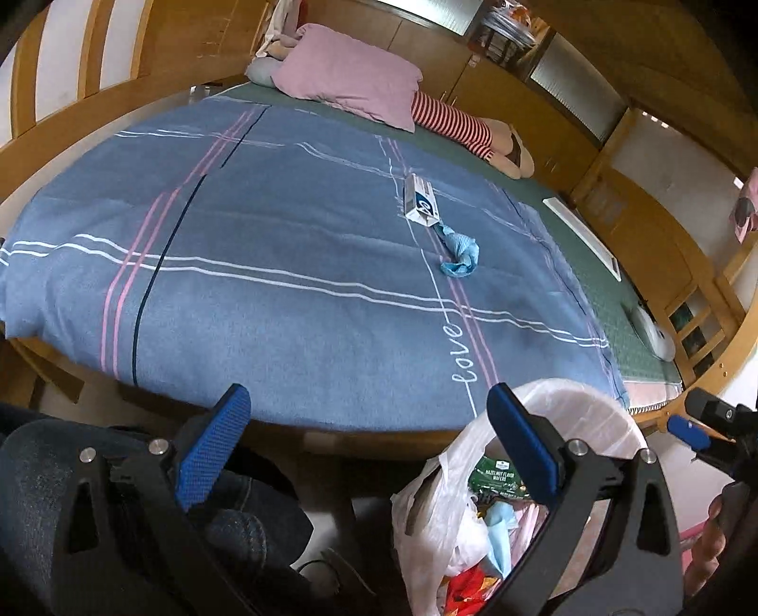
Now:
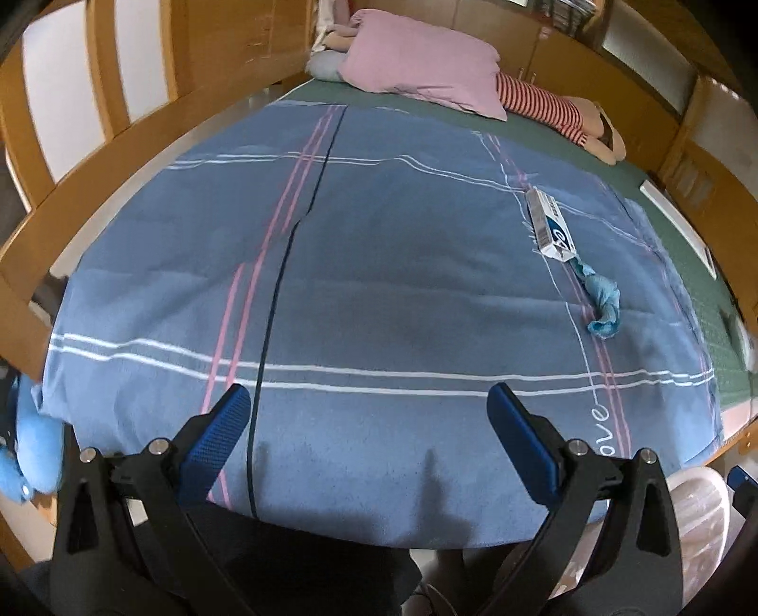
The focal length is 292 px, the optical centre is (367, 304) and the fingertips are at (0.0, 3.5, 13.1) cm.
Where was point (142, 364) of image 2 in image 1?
[77, 250]
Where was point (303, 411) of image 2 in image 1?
[186, 284]
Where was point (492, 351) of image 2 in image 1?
[343, 268]
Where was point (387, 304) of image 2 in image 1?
[262, 228]
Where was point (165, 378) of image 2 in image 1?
[91, 261]
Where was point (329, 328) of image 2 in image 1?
[216, 238]
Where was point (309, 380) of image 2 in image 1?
[194, 265]
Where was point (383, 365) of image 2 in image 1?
[250, 263]
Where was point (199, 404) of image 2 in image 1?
[111, 279]
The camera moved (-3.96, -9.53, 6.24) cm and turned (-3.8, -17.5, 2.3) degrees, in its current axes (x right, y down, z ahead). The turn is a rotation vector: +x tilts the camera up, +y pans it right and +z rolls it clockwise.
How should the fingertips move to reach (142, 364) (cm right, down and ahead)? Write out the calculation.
Same point in image 1: (77, 250)
Lens distortion: too large to triangulate
Estimated depth ≈ 16.5 cm
Right of the camera ≈ -16.6 cm
Down from the camera ≈ 4.4 cm
Offset = (right, down, depth) - fingertips = (-16.6, 4.4, 16.5) - (0.0, 3.5, 13.1) = (-16.6, 0.9, 3.4) cm
Between the fingers? no
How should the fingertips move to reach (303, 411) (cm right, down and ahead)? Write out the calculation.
Same point in image 1: (186, 284)
Lens distortion: noticeable, but triangulation still works here
With the camera's turn undone = (186, 284) rotated by (3.8, 17.5, -2.3) degrees = (291, 273)
Parallax in y = 273 - 411 = -138 px
Pixels from centre = 273 - 304 = -31 px
Depth = (focal length * move down - pixels from centre * move ahead) / parallax = (292 * (-9.53) - (-31) * 6.24) / (-138) = (-2782.76 - (-193.44)) / (-138) = -2589.32 / (-138) = 18.8 cm
Right of the camera ≈ -4.4 cm
Down from the camera ≈ 7.3 cm
Offset = (right, down, depth) - fingertips = (-4.4, 7.3, 18.8) - (0.0, 3.5, 13.1) = (-4.4, 3.8, 5.7) cm
Between the fingers? no
